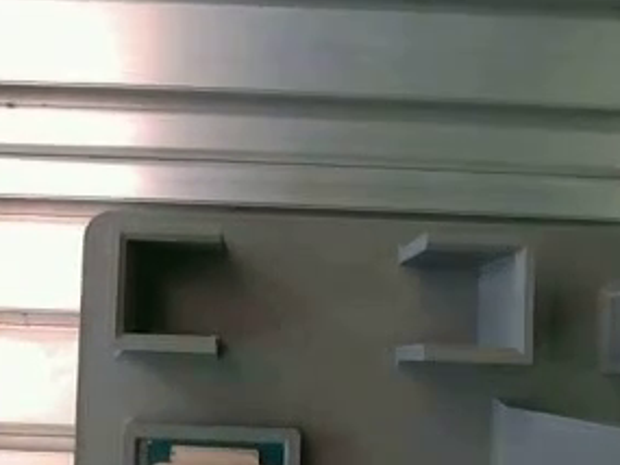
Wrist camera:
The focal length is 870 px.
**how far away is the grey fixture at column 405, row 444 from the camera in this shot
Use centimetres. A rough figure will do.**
29

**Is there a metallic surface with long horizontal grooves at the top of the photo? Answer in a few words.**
Yes, there is.

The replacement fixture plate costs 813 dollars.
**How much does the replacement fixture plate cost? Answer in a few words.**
813 dollars

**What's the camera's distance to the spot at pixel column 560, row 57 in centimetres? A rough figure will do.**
32

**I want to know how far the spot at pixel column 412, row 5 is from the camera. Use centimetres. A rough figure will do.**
32

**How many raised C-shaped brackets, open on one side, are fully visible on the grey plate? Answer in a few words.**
Two brackets

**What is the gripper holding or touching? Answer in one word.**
Nothing

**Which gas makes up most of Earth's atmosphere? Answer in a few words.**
Nitrogen

